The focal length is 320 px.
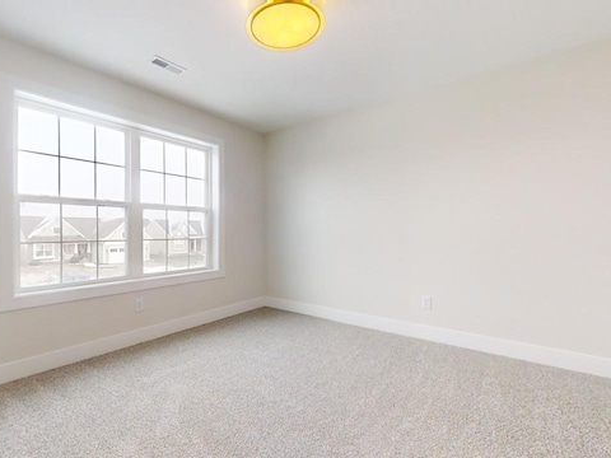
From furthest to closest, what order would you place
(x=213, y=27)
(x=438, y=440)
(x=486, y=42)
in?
(x=486, y=42), (x=213, y=27), (x=438, y=440)

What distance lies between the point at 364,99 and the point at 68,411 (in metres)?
3.80

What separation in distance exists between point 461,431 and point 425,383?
0.57 meters

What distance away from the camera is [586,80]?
2825mm

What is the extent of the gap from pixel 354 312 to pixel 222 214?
203cm

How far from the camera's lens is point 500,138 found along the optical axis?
3.14 meters

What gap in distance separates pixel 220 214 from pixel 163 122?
128 centimetres

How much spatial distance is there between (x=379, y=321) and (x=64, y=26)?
12.9 ft

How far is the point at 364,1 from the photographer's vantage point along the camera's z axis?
6.86ft

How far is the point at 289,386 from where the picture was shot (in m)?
2.30

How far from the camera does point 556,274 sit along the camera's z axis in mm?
2928

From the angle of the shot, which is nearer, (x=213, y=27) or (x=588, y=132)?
(x=213, y=27)

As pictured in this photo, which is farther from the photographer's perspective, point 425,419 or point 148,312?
point 148,312

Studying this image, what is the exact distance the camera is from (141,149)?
3.19 m

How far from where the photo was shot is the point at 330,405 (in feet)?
6.83

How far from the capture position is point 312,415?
1.95 meters

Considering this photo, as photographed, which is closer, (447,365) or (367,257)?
(447,365)

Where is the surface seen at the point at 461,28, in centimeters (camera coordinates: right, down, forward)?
(110, -144, 246)

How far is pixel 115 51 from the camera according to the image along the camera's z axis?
240cm

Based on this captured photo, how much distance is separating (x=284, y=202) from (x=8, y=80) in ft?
10.3

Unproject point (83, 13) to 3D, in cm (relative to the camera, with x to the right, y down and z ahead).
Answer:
(-149, -145, 197)

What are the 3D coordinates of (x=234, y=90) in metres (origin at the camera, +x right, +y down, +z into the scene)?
(-0.75, -1.43, 3.24)

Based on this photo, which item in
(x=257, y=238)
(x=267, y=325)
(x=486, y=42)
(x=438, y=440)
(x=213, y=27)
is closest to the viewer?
(x=438, y=440)
